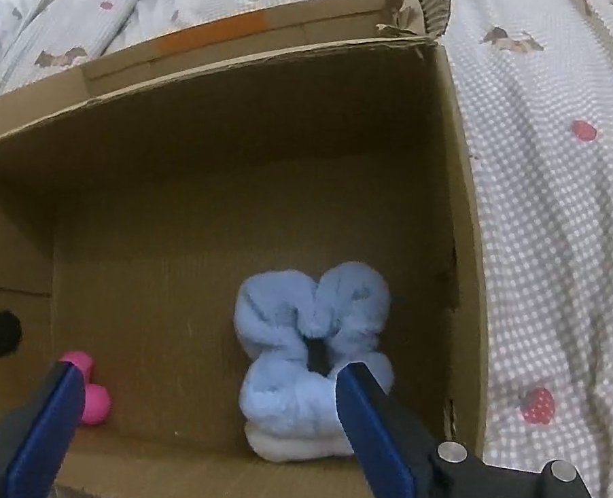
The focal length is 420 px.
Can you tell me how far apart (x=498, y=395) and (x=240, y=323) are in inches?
5.93

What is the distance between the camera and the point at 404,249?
237 mm

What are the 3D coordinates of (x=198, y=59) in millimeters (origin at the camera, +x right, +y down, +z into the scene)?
(-87, -165, 326)

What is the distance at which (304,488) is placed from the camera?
0.168 meters

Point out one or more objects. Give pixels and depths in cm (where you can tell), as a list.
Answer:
- light blue fluffy cloth (312, 334): 20.7 cm
- pink soft toy (91, 395)
- open cardboard box (461, 212): 14.6 cm

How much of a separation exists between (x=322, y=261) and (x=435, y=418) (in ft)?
0.362

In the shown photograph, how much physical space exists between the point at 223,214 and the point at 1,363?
0.612ft

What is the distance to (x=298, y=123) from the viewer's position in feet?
0.703

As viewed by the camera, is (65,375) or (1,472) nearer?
(1,472)

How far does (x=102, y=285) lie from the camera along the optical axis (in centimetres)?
27.1

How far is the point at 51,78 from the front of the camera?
29.4cm

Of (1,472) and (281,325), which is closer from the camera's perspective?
(1,472)

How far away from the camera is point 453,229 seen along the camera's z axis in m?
0.173

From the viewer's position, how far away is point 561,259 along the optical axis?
0.234 metres

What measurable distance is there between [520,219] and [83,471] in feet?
0.978

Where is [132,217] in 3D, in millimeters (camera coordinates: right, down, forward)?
(-122, -23, 276)

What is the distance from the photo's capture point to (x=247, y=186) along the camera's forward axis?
0.263m

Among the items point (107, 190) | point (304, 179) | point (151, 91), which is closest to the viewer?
point (151, 91)
